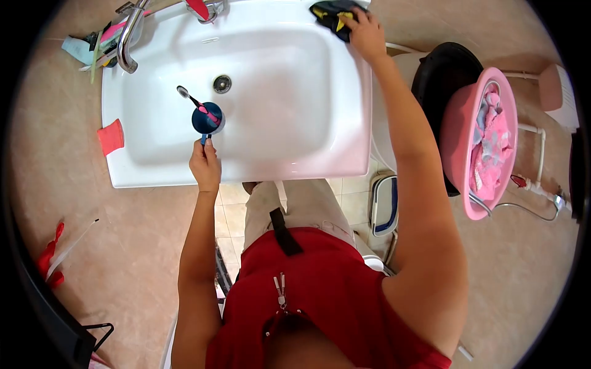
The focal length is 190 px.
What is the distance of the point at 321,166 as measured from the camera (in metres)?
0.48

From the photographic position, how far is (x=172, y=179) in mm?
469

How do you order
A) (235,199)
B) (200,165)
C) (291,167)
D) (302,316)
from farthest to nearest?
(235,199), (291,167), (200,165), (302,316)

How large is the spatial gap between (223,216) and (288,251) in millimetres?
1128

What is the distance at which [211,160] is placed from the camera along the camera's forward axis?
386mm

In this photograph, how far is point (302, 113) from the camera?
0.50 m

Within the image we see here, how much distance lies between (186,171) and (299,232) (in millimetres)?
345

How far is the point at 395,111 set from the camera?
28.9 cm

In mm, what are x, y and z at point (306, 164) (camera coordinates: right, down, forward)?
(26, -25, 478)

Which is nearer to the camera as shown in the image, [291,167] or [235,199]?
[291,167]

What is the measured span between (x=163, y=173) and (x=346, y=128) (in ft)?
1.74

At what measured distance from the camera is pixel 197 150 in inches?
14.80

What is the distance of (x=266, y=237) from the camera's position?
422mm

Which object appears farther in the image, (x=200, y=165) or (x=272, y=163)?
(x=272, y=163)

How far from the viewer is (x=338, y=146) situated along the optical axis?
18.20 inches

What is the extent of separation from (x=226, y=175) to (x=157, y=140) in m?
0.25

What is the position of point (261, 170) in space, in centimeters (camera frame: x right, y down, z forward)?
(-8.8, -0.9, 47.5)

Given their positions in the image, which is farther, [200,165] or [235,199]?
[235,199]

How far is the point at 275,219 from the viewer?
1.529 ft

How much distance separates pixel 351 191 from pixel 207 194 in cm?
120.8

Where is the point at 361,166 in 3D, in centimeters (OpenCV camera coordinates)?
(16.9, -2.1, 46.6)

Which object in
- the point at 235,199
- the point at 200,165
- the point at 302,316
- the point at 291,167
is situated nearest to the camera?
the point at 302,316

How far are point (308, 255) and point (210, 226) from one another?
0.23m
